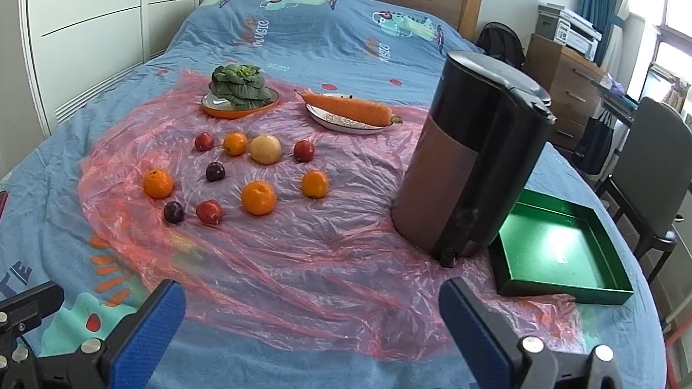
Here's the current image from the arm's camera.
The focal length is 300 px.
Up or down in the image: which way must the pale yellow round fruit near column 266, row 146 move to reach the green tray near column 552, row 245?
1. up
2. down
2.
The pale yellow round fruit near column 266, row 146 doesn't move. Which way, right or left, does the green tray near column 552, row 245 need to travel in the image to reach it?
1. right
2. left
2.
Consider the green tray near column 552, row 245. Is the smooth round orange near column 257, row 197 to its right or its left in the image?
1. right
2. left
2.
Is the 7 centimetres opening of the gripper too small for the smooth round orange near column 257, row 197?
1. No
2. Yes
1.
